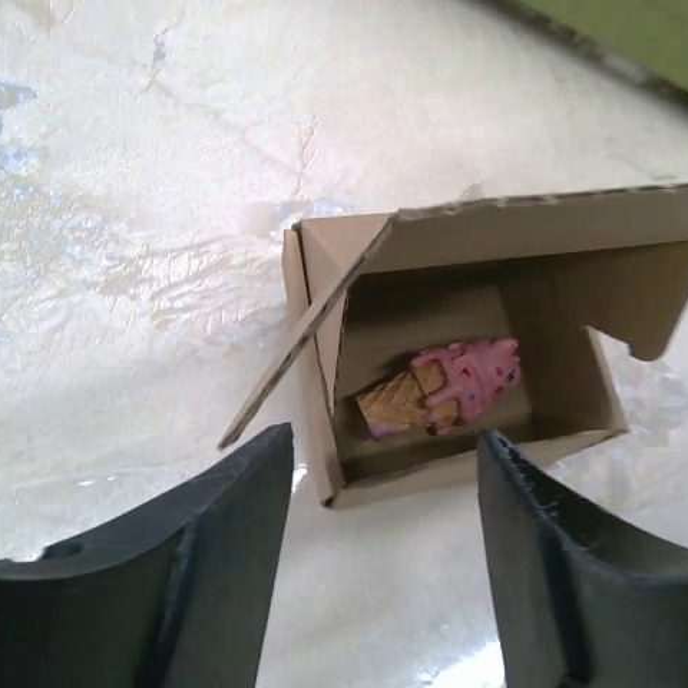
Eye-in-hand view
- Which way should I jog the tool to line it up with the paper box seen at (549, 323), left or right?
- right
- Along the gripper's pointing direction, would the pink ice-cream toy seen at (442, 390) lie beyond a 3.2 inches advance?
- no
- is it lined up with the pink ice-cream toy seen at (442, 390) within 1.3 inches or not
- no
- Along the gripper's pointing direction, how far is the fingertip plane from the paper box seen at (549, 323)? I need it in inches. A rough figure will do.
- around 4 inches
